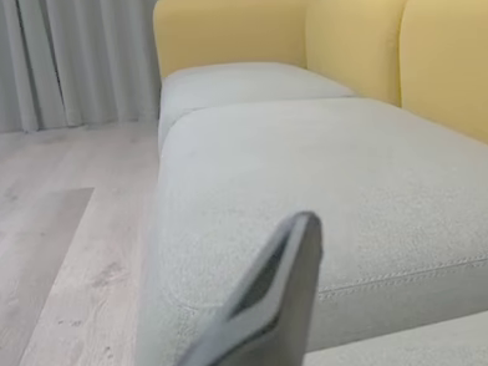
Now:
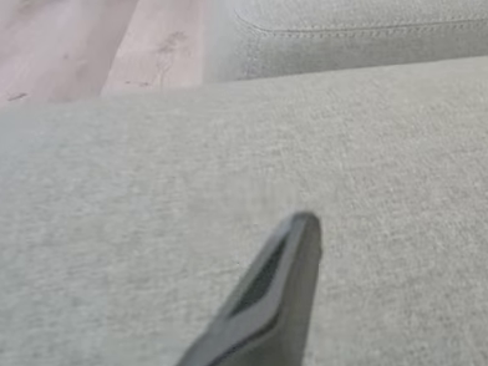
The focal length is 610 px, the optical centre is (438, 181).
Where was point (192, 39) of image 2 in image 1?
[129, 267]
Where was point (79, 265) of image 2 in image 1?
out of view
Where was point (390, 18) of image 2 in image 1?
hidden
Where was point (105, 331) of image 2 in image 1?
out of view
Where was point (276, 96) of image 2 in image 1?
out of view
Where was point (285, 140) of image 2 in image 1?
out of view
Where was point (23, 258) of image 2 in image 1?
out of view
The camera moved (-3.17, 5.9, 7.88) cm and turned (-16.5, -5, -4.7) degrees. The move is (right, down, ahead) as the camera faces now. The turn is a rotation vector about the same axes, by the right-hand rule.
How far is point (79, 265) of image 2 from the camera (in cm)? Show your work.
In image 1: out of view, so can't triangulate
Estimated depth ≈ 16.3 cm
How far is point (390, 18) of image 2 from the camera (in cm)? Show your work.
In image 1: hidden, so can't triangulate
Estimated depth ≈ 50.0 cm
